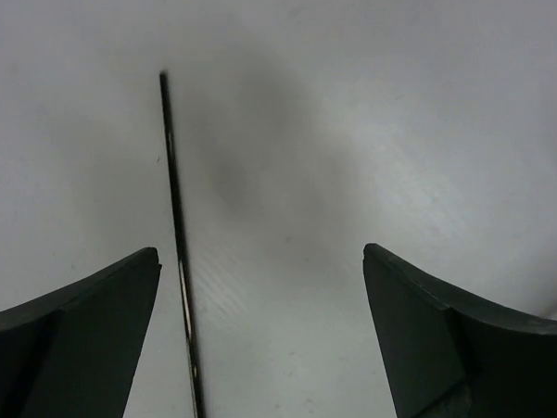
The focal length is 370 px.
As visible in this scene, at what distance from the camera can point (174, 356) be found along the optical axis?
21.9cm

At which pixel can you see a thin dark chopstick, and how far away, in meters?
(177, 241), 0.201 meters

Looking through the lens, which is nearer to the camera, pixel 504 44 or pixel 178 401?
pixel 504 44

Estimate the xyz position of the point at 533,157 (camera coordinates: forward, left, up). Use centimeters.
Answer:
(17.8, -12.4, 2.5)

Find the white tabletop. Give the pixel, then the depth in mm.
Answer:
(392, 120), 178 mm

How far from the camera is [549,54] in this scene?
0.17m

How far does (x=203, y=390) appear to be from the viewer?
22.4 cm

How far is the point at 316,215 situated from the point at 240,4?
0.11 meters

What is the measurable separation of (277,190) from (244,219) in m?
0.02

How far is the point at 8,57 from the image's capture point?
0.596 ft

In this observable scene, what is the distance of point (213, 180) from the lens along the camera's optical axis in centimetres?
19.1

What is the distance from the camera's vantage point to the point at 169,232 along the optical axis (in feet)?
0.66

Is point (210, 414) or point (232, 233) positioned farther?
point (210, 414)

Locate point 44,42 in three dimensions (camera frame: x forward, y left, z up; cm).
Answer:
(17.9, 11.7, 8.3)

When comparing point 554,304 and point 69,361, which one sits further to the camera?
point 554,304

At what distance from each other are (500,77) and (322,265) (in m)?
0.12

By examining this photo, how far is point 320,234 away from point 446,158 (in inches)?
2.89

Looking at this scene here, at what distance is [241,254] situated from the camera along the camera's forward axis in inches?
7.89

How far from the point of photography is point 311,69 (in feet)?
0.57
